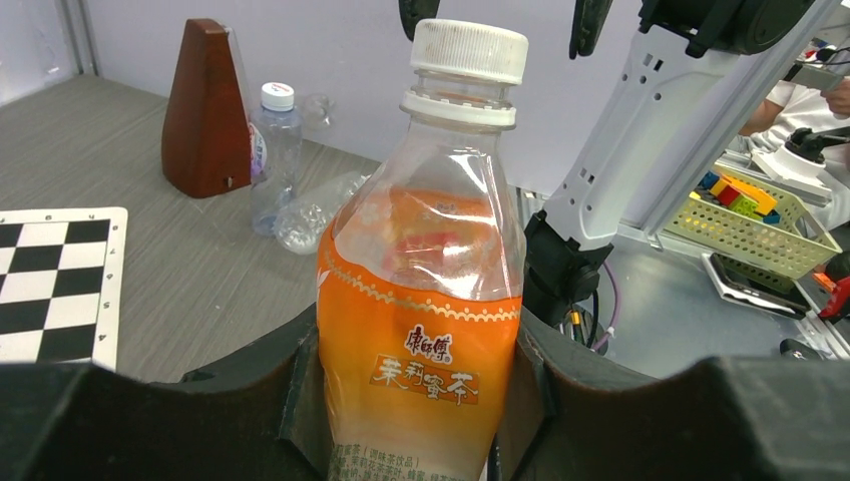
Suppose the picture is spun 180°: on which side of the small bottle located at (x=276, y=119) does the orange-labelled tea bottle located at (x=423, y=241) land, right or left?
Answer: left
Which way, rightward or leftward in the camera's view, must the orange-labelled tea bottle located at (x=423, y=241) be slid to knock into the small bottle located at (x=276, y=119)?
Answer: leftward
